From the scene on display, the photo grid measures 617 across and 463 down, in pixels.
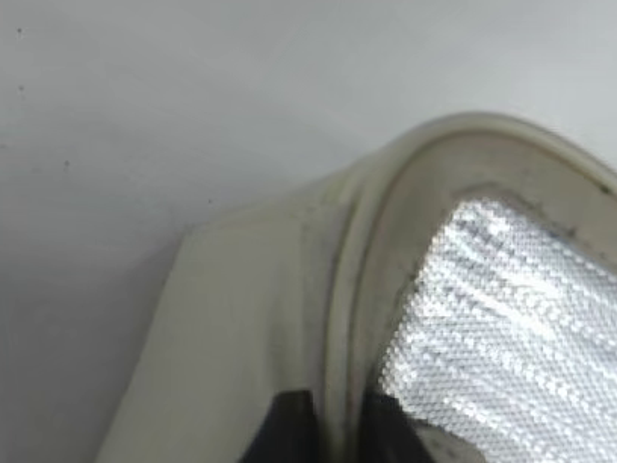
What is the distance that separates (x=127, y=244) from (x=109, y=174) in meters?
0.03

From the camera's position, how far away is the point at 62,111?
254 millimetres

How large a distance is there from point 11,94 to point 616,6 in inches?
9.52

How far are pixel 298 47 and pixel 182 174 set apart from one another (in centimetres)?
6.5

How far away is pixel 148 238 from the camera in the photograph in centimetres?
25.6

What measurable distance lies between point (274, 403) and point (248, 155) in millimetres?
165

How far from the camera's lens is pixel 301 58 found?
0.28 meters

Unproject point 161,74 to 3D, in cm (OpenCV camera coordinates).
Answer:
(-5.2, -5.5, 26.4)

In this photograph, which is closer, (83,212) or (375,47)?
(83,212)

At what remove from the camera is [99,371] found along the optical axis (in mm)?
246

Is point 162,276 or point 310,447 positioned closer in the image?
point 310,447

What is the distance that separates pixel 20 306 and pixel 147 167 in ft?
0.20

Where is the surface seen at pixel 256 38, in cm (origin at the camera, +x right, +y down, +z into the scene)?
(-1.9, -7.1, 27.4)

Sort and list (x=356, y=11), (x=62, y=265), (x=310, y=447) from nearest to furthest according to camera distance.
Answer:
(x=310, y=447) < (x=62, y=265) < (x=356, y=11)

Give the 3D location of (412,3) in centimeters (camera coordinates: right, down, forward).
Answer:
(4.0, -8.9, 29.2)

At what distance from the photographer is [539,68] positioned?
11.89 inches

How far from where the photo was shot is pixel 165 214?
0.26 metres

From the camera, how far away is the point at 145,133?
0.26 metres

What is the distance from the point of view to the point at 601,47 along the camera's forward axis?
0.31 metres

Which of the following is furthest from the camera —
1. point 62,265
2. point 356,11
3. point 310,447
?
point 356,11

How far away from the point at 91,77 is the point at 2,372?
102mm

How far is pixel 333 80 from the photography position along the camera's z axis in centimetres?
28.0
